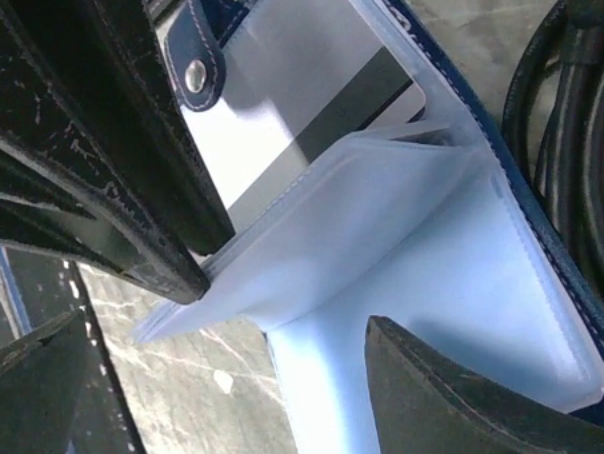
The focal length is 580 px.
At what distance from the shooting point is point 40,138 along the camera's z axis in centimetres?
9.1

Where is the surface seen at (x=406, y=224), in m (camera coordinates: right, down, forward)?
(0.025, 0.000, 0.148)

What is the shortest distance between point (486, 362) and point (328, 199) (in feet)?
0.177

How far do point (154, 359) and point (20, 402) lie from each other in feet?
0.516

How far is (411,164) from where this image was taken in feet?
0.414

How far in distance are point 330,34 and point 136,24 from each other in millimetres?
66

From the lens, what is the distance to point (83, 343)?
140mm

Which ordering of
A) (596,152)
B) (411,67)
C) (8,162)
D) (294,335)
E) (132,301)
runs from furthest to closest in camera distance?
(132,301), (294,335), (411,67), (596,152), (8,162)

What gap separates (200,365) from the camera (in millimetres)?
235

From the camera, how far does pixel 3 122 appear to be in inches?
3.34

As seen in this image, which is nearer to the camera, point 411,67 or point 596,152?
point 596,152

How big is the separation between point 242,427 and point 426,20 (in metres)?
0.161

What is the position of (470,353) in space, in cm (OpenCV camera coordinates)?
(3.9, 3.0, 14.0)

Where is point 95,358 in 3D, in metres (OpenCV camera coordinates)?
(-0.105, 0.067, 0.282)

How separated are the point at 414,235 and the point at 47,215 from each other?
0.090m

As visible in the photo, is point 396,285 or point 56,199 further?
point 396,285

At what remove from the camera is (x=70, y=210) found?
112 millimetres

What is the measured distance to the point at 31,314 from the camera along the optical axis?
0.313 meters

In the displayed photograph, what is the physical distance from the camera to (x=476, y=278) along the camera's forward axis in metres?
0.140

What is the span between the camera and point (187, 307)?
0.143 metres

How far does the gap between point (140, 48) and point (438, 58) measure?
7.8cm

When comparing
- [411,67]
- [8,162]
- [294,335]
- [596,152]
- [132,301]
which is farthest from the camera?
[132,301]

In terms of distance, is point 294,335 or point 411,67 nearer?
point 411,67
